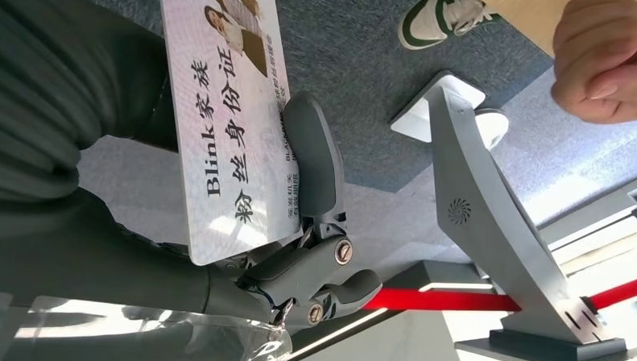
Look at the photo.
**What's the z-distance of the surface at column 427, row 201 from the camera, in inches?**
87.4 in, roughly.

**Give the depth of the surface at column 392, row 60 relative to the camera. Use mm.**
Close to 1265 mm.

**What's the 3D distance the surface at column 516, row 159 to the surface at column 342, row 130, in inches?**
Around 45.6 in.

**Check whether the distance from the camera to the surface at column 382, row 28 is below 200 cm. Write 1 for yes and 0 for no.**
1

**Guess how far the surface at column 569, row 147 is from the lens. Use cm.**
About 202.0 cm from the camera.

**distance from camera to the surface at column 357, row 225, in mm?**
About 2321 mm from the camera.

